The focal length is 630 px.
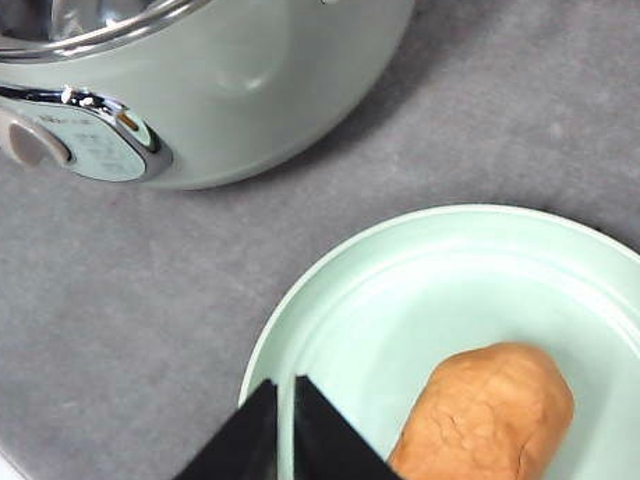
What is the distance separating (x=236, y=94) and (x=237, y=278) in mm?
105

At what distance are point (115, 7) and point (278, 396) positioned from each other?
1.108 ft

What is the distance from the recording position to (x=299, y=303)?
0.971 ft

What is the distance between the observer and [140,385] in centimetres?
32.7

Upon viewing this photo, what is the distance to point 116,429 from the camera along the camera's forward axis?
0.321 metres

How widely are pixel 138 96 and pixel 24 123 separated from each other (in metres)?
0.061

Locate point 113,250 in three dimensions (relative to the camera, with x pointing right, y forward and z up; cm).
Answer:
(-12.0, 36.1, -0.6)

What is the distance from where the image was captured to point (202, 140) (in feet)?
0.948

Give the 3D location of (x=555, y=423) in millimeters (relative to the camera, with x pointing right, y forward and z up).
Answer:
(83, 229, -65)

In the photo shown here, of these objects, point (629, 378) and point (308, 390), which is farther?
point (629, 378)

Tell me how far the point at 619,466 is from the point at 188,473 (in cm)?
22.6

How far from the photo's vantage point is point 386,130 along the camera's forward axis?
0.343m

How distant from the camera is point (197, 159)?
11.87 inches

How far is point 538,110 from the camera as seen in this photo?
0.324 metres

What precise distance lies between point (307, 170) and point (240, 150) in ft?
0.179

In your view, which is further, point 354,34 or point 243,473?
point 354,34

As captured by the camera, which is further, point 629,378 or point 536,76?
point 536,76

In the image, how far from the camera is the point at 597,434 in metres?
0.263

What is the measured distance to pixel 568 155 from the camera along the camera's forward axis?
1.023 feet

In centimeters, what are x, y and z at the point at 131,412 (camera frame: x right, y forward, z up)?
(-9.8, 32.2, -9.0)

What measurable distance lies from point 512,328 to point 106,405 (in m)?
0.208

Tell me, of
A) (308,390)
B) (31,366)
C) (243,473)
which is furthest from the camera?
(31,366)

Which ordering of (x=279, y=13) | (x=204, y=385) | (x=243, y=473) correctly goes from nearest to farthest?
(x=243, y=473), (x=279, y=13), (x=204, y=385)
